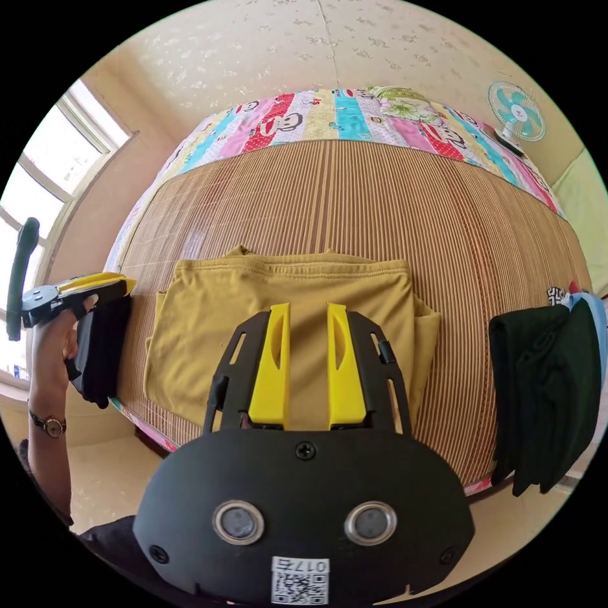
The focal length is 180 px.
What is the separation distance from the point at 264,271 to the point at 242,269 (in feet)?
0.145

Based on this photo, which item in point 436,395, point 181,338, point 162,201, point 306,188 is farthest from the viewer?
point 162,201

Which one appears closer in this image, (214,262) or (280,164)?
(214,262)

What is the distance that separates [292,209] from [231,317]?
0.270 meters

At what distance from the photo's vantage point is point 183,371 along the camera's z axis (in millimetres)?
291

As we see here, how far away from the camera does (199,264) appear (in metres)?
0.355

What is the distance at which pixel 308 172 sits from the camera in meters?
0.408

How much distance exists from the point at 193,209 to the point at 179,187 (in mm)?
246

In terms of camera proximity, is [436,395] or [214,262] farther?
[214,262]

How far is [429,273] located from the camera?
289 mm

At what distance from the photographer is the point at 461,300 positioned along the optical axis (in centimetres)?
26.1

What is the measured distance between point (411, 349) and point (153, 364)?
1.577 ft

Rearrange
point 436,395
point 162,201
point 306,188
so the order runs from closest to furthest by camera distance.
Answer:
point 436,395 < point 306,188 < point 162,201

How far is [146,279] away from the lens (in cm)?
43.4

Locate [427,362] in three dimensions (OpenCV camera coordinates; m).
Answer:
(0.185, 0.085, 0.225)

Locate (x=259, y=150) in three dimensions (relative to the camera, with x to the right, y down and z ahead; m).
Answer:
(-0.154, -0.528, 0.487)

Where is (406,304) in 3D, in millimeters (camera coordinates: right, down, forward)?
(156, 0, 250)

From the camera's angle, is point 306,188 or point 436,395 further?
point 306,188

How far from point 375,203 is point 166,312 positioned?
511mm

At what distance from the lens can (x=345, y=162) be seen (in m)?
0.400

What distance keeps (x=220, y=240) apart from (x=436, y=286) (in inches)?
18.66

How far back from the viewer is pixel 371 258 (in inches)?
12.39

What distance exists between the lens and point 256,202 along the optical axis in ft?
1.336
